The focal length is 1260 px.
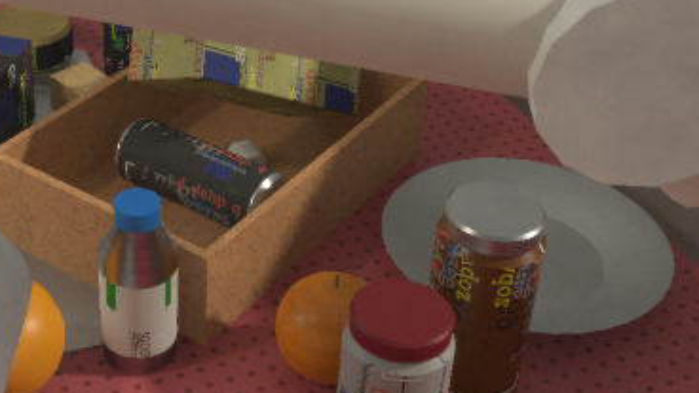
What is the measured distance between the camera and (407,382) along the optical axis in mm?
719

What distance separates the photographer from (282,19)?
1.545 feet

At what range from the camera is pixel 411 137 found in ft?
3.45

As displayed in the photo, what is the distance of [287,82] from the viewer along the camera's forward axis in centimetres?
95.5

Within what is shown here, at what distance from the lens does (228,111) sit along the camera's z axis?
1.10m

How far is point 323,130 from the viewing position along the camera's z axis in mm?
1090
